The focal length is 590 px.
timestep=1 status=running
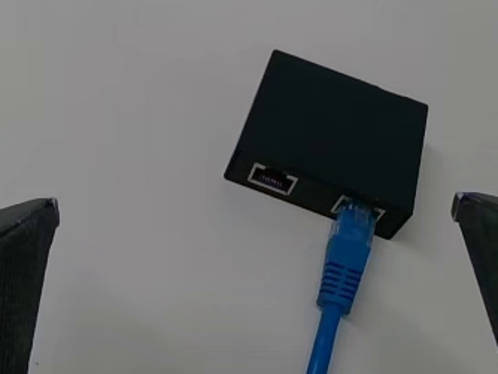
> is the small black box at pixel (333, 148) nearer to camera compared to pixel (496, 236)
No
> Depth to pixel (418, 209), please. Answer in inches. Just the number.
8.0
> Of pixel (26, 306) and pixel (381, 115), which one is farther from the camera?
pixel (381, 115)
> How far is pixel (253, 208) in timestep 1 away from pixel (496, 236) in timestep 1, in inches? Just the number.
4.1
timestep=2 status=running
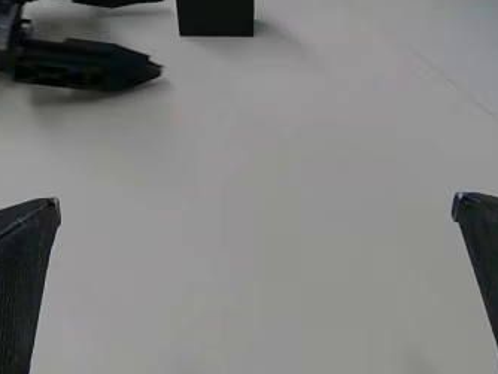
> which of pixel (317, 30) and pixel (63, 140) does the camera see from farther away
pixel (317, 30)
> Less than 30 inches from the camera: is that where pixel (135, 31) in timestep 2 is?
Yes
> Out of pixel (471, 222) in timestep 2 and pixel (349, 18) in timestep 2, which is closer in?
pixel (471, 222) in timestep 2
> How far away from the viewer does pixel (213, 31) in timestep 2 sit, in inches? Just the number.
13.4
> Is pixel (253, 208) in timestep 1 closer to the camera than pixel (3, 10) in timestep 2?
Yes
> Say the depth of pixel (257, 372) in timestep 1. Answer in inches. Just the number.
6.5
